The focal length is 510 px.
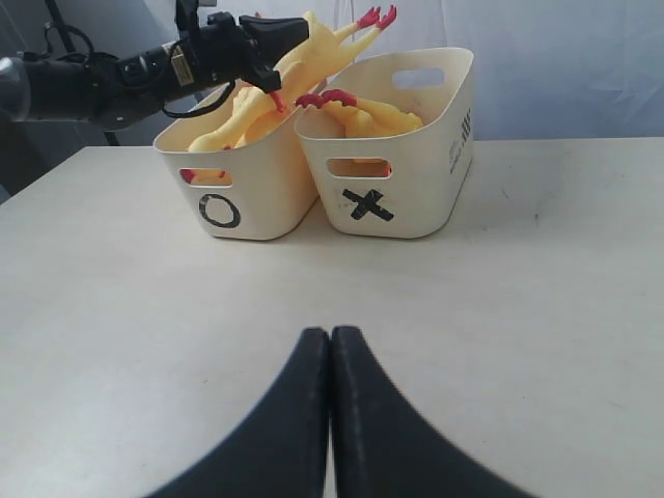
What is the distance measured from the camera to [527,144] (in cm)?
71.5

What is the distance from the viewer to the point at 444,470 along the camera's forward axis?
0.210 feet

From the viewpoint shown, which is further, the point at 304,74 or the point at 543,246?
the point at 304,74

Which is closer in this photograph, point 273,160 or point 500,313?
point 500,313

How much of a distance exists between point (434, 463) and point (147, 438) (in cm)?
46.9

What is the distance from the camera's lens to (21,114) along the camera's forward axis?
446mm

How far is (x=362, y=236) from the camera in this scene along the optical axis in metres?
0.635

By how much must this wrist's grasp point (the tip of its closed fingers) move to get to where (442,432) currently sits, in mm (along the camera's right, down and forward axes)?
(89, 129, 285)

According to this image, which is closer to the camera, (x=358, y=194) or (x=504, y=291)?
(x=504, y=291)

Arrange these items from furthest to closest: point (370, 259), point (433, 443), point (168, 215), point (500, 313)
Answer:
1. point (168, 215)
2. point (370, 259)
3. point (500, 313)
4. point (433, 443)

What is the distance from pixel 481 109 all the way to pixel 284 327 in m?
0.549

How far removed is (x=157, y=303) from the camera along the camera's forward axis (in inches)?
24.67

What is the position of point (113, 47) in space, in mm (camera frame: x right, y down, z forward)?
(-548, -456, 1304)

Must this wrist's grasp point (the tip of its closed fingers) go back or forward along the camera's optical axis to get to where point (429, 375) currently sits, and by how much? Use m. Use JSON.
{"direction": "forward", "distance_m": 0.329}

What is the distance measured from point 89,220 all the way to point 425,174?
58.9 cm

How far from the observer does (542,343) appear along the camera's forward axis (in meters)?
0.447

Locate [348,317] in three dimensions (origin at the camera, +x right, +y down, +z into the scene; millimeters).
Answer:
(18, 94, 528)

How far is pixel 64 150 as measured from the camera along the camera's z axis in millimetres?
1911

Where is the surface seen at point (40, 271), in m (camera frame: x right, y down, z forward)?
(-0.426, 0.065, 0.759)

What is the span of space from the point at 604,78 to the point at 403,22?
31.6 cm

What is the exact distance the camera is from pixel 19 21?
1.540 m

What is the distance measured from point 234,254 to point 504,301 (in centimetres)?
34.4

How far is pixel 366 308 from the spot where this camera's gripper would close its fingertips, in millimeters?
417

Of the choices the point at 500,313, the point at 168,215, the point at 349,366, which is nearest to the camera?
the point at 349,366

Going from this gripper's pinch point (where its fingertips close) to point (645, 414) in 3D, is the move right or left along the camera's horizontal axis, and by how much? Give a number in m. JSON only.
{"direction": "right", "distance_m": 0.231}

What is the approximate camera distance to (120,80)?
1.604 ft

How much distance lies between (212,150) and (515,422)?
0.429 m
